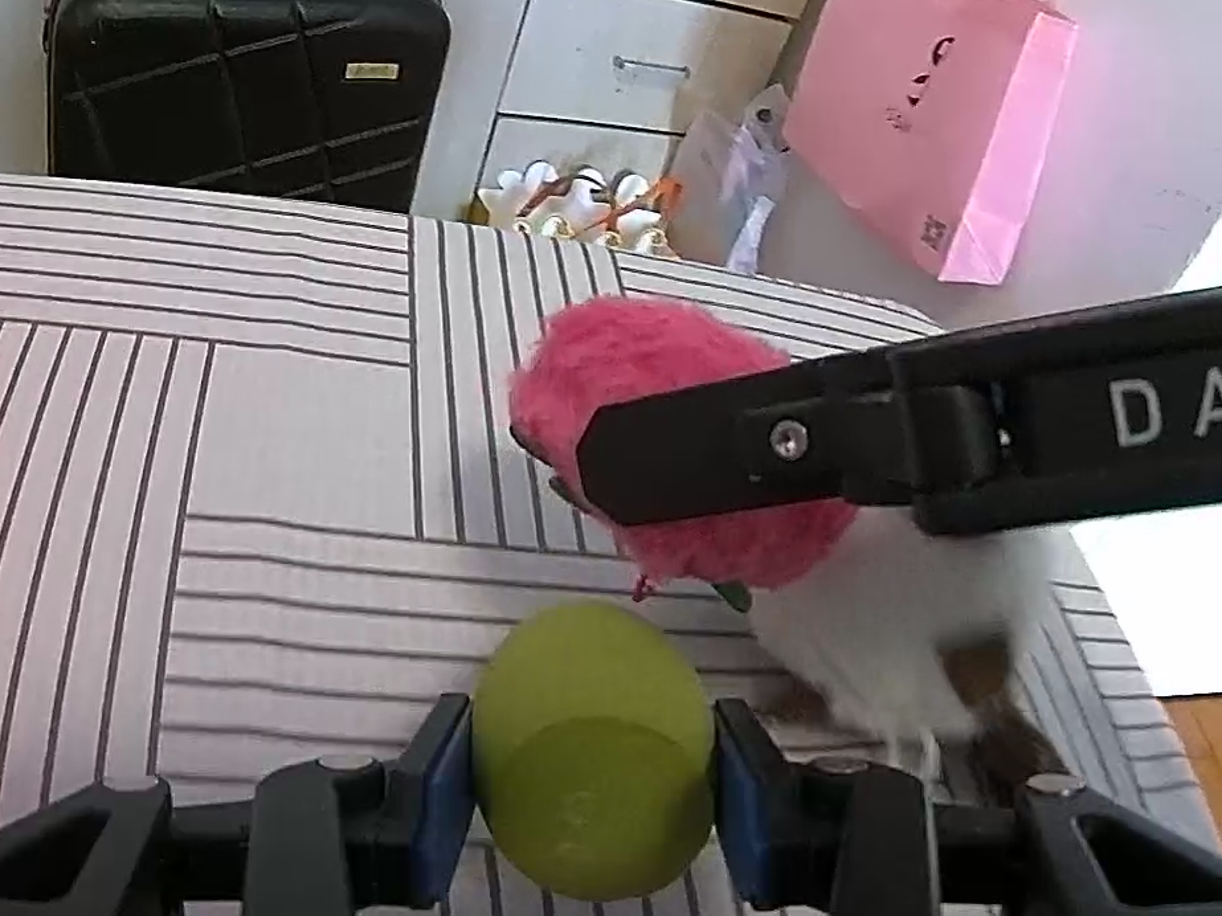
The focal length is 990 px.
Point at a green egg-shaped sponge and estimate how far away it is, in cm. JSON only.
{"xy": [589, 784], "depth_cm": 12.8}
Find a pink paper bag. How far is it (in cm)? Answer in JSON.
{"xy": [938, 113], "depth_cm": 79.2}
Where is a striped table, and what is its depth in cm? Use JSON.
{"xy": [117, 470], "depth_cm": 21.2}
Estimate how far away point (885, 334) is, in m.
0.359
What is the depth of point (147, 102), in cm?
71.7
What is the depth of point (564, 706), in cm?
12.8
